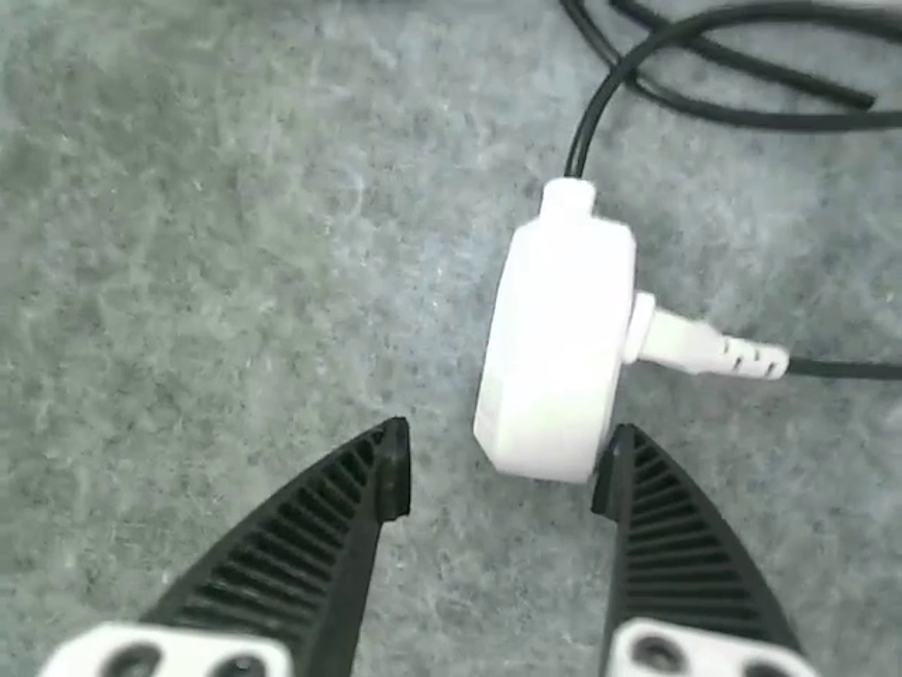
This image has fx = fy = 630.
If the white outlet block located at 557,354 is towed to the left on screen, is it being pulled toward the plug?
no
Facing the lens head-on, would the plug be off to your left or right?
left
